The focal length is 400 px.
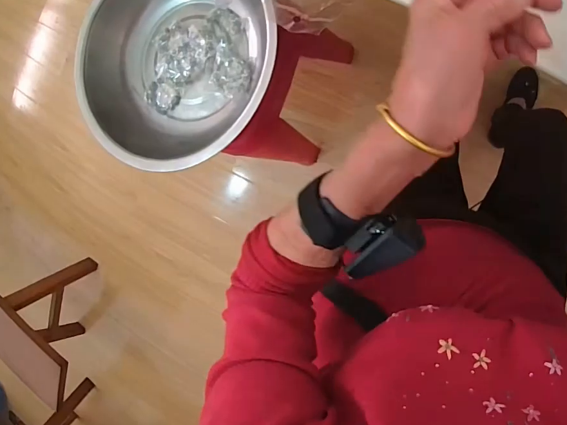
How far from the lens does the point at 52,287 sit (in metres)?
1.150

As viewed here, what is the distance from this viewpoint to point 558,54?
0.799ft

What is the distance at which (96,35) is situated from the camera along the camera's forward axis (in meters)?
0.591

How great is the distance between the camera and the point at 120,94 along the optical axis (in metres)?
0.645

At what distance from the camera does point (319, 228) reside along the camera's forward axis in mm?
275

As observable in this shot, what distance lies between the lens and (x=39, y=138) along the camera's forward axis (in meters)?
1.467

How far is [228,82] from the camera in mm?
622

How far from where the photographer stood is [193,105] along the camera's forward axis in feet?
2.142

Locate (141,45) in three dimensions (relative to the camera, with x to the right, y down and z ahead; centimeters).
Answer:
(-26.7, -29.0, 64.2)

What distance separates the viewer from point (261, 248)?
0.318 meters

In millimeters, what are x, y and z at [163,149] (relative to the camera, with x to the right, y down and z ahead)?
(-217, -107, 684)

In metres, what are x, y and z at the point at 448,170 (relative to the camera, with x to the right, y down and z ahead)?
(0.238, -0.057, 0.537)
